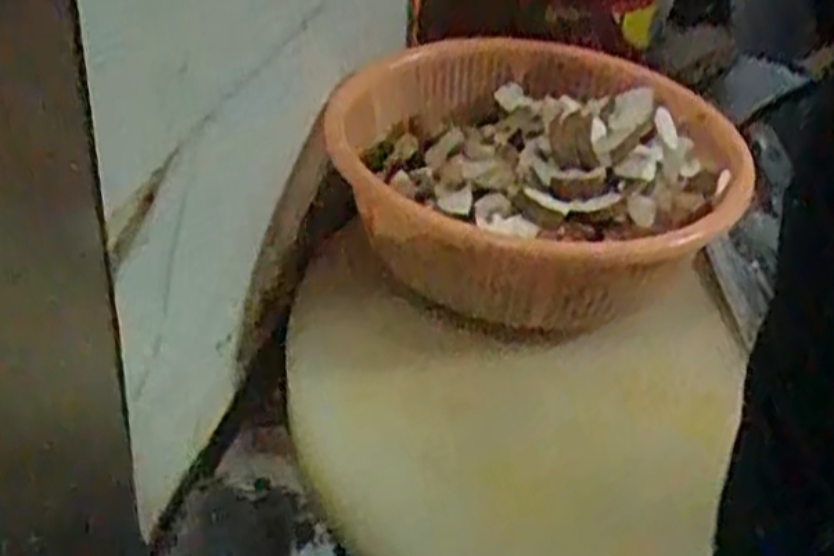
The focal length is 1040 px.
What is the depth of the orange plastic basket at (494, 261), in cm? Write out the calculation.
Edges: (333, 162), (754, 162)
Actual size: about 25.5 cm
Size in the image = 754 - 333 = 421 px
Distance = focal length * actual size / size in the image = 1040 * 25.5 / 421 = 63.0 cm
